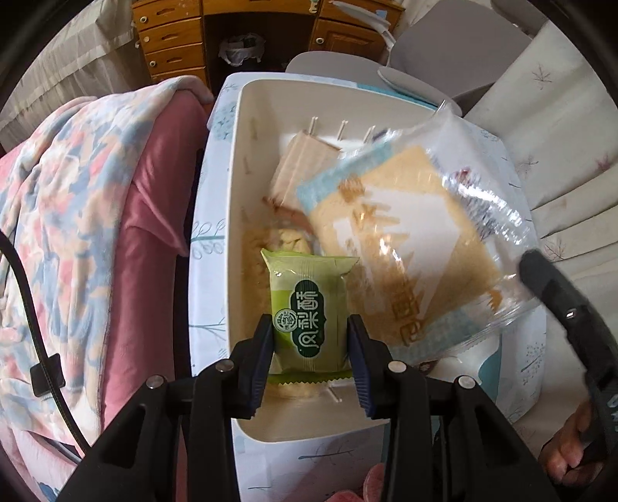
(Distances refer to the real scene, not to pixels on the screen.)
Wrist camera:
Distance, pixel (407, 356) to pixel (202, 132)? Round it.
=> About 67 cm apart.
What distance separates pixel (140, 256) from the camera? Round it.
=> It's about 37 cm away.
Give the pixel coordinates of the green pastry packet. It may not be in the frame, in which case answer "N/A".
=> (309, 313)
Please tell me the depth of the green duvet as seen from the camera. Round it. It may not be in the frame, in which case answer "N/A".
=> N/A
